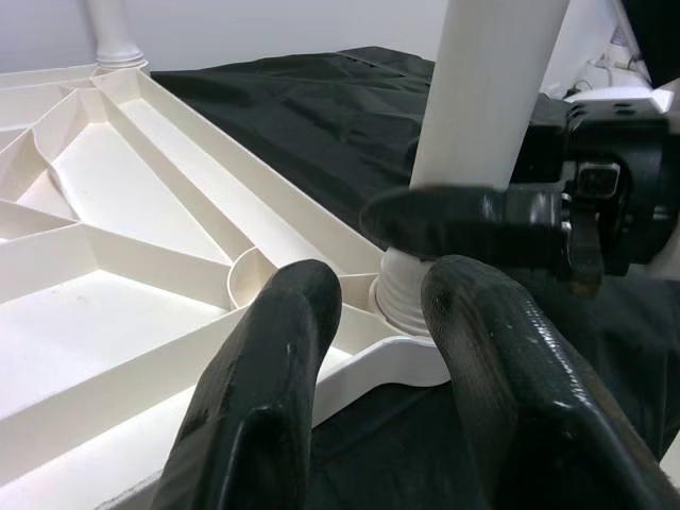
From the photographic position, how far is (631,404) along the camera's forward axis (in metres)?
0.225

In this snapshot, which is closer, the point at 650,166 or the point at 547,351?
the point at 547,351

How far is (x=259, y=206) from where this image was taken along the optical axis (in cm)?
27.6

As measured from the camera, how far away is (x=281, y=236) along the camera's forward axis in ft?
0.811

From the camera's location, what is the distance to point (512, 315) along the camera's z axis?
0.217 feet

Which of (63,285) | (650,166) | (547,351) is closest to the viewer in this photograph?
(547,351)

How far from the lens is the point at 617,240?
5.64 inches

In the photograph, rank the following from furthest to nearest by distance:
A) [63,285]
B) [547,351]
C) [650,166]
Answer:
[63,285], [650,166], [547,351]

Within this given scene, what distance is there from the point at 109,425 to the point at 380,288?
11.5cm

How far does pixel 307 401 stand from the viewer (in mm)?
67

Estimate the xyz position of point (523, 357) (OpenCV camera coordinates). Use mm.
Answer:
(25, 14, 60)

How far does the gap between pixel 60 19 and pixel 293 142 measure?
306 millimetres

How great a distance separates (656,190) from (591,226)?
0.021 metres

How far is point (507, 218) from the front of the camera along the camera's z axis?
0.141 metres

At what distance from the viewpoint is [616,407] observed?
5.8cm

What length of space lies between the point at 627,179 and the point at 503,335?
0.106m

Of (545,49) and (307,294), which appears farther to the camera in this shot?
(545,49)

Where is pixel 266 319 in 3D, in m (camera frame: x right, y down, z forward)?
(-0.012, 0.010, 0.070)

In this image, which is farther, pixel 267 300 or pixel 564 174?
pixel 564 174

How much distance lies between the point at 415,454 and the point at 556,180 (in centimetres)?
12.3

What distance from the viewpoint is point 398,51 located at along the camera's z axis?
75.4 cm

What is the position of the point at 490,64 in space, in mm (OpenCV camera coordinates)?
(48, -62, 137)

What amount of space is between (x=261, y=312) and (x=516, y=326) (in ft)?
0.133
